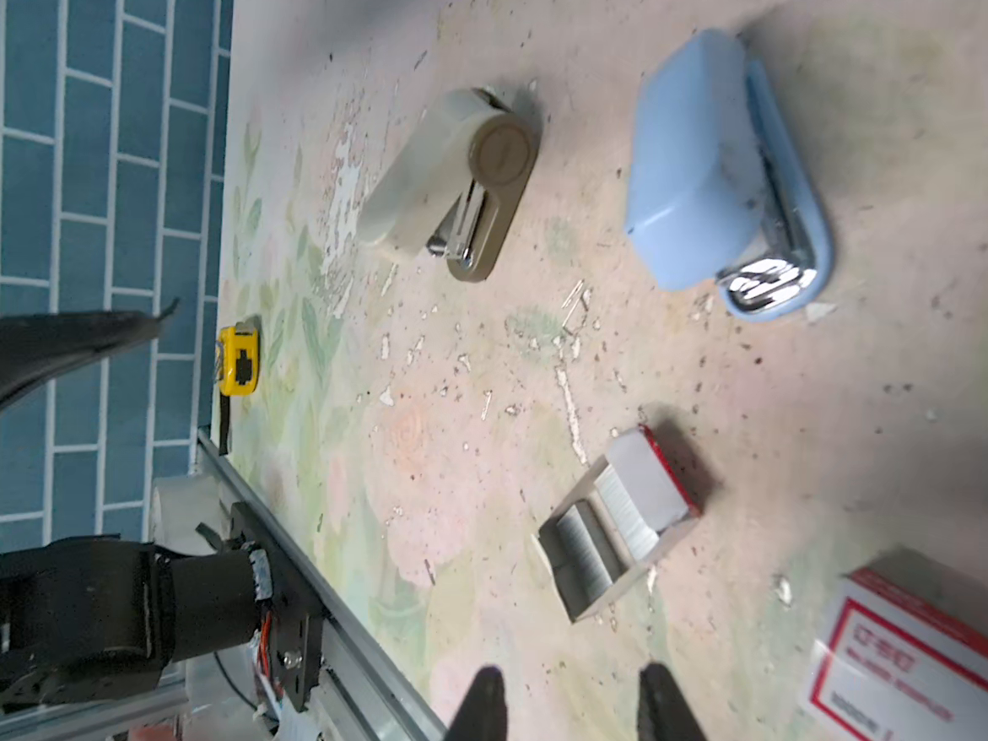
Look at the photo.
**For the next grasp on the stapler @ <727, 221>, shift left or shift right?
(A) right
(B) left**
(A)

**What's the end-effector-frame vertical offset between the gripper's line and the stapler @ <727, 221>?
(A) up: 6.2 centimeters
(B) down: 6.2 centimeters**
(A)

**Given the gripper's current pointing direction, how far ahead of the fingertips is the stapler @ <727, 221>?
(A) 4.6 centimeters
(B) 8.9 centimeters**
(A)

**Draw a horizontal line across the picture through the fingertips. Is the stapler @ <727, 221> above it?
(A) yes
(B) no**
(A)

